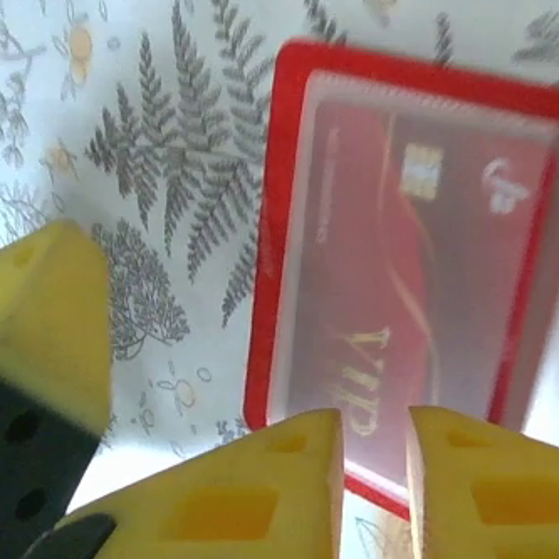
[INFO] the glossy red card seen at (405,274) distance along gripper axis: 5.3 cm
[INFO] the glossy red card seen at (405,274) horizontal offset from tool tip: Right by 0.7 cm
